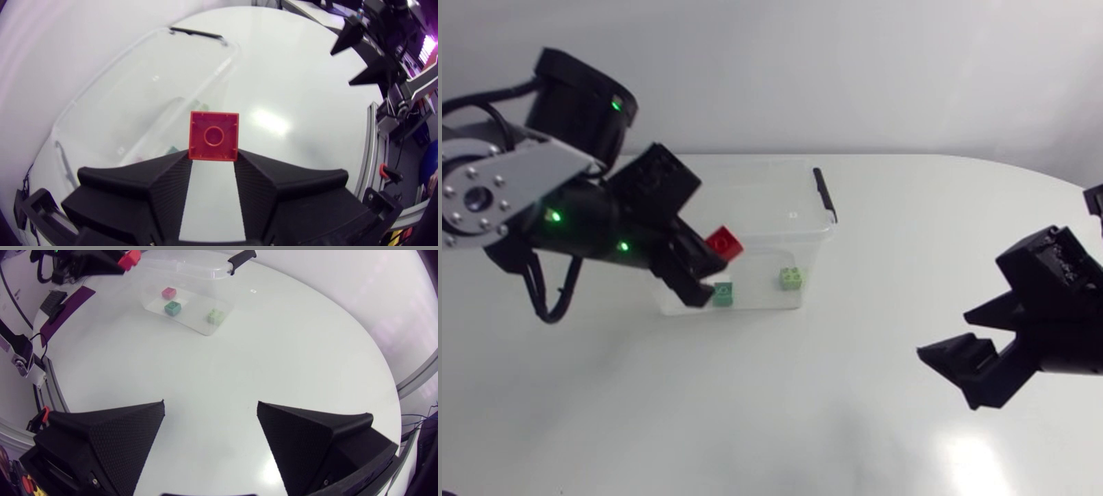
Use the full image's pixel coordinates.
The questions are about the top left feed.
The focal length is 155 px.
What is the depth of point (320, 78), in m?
0.382
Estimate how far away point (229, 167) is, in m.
0.276
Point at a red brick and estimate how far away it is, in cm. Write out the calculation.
Location: (214, 137)
Edge pixels: (212, 160), (215, 112)
Size in the image = √((215 - 212)² + (160 - 112)²) = 48 px
Real size ≈ 3.2 cm
Depth = focal length × real size / size in the image = 155 × 3.2 / 48 = 10.3 cm
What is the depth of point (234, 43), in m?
0.195
